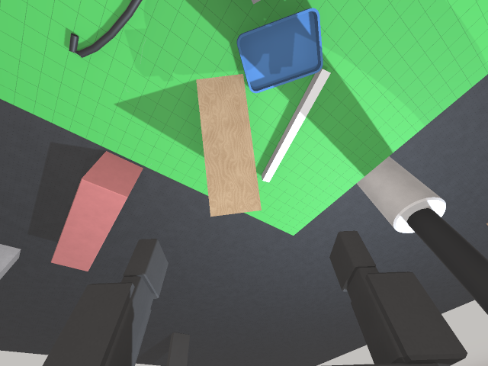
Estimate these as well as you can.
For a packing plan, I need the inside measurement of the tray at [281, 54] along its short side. 5 centimetres
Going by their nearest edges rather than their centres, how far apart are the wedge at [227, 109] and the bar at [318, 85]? 3 centimetres
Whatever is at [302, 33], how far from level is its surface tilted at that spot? 0°
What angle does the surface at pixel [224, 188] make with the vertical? 46°
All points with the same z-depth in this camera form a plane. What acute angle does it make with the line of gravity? 53°
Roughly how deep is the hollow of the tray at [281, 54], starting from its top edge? 1 centimetre
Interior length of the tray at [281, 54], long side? 8 centimetres
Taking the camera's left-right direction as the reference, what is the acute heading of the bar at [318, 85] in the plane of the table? 68°
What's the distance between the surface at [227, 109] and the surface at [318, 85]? 11 centimetres
